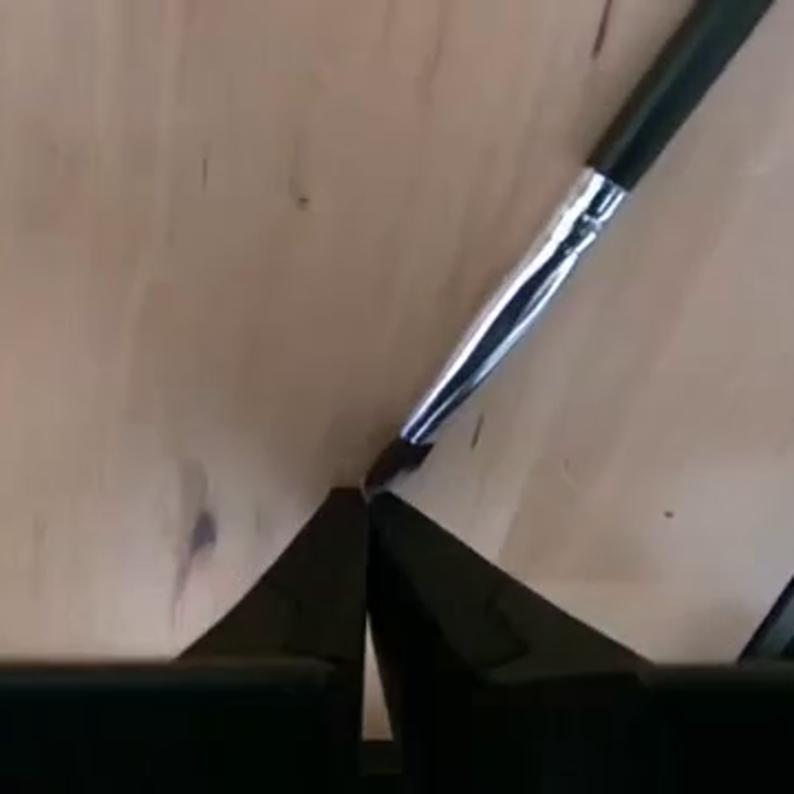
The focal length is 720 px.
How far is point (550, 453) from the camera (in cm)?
9.7
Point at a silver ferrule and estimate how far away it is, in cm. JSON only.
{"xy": [523, 296], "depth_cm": 8.5}
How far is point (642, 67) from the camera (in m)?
0.07
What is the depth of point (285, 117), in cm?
7.0
